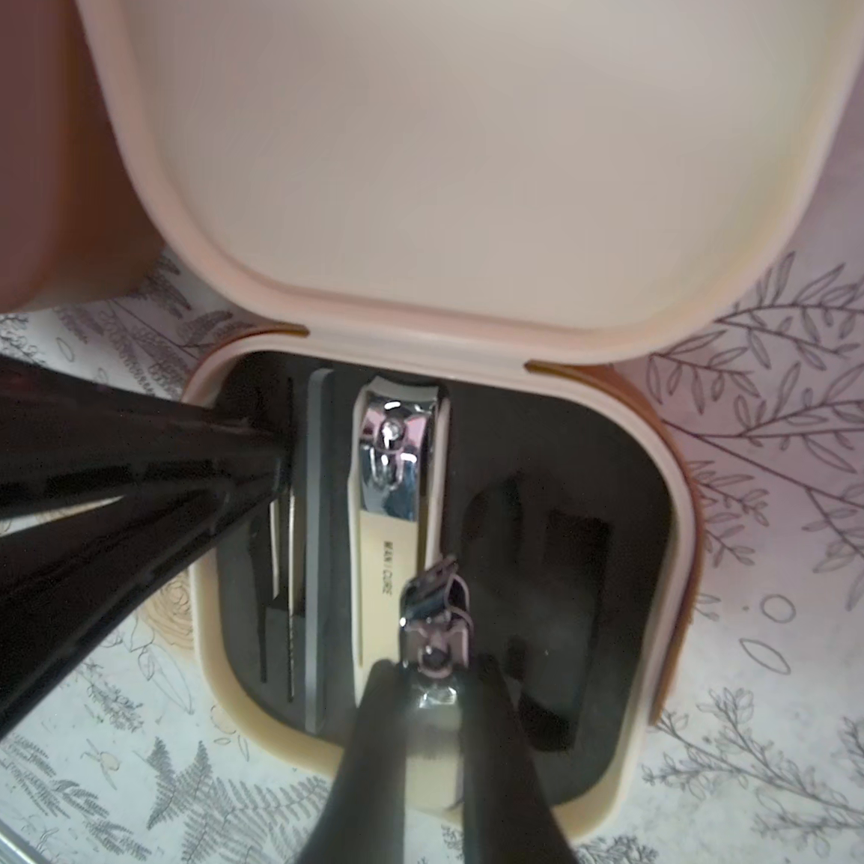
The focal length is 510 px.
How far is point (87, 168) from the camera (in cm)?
9.3
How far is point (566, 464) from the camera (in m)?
0.096
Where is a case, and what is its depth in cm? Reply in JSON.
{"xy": [483, 169], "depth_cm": 7.6}
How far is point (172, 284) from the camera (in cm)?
12.6
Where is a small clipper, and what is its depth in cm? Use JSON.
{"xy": [398, 441], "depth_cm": 9.9}
